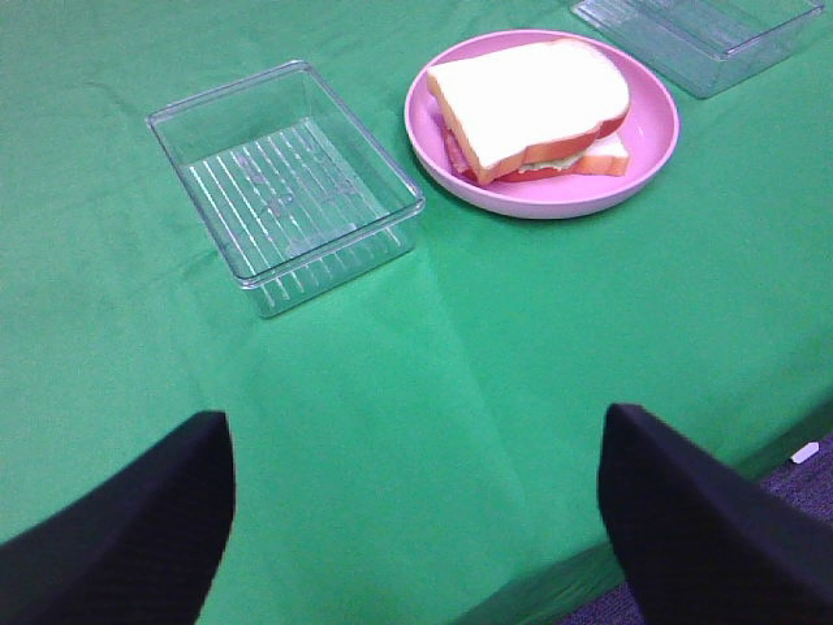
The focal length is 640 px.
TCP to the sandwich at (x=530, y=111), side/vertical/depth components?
Right by 3.6 inches / up by 0.9 inches / forward by 15.2 inches.

